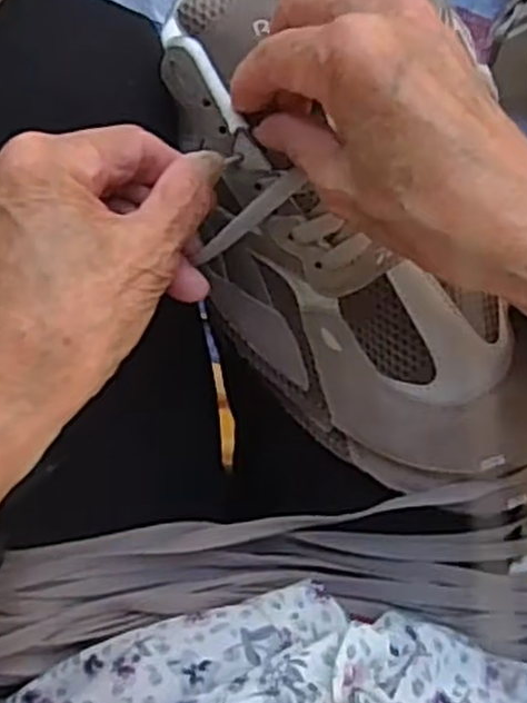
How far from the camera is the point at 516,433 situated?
0.34m

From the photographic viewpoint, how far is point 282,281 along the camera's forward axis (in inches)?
13.82

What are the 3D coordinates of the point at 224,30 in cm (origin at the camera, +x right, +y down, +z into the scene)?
(-1.6, -13.0, 32.1)

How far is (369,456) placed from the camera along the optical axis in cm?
35.9

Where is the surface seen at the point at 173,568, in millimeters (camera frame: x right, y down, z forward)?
(-37, 91, 366)

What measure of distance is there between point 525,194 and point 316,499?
0.674 feet

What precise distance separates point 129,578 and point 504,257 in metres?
0.21

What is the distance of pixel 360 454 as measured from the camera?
14.21 inches

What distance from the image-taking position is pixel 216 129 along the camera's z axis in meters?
0.33

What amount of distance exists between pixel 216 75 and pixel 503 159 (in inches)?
5.24

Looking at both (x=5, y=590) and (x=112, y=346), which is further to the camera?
(x=5, y=590)

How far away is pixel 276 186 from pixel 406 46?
0.10 metres

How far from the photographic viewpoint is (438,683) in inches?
12.40

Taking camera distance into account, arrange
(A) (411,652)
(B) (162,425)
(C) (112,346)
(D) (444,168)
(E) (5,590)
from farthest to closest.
(B) (162,425), (E) (5,590), (A) (411,652), (C) (112,346), (D) (444,168)

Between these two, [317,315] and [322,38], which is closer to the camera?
[322,38]

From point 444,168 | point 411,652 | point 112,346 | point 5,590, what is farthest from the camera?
point 5,590

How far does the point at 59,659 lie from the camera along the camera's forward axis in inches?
13.84

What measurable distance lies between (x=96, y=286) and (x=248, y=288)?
0.346 feet

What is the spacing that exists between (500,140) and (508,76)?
0.56m

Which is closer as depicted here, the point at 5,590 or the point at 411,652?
the point at 411,652

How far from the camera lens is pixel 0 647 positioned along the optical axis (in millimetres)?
349

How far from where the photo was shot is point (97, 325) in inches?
10.59

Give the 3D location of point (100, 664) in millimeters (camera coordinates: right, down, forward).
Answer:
(-62, 119, 338)
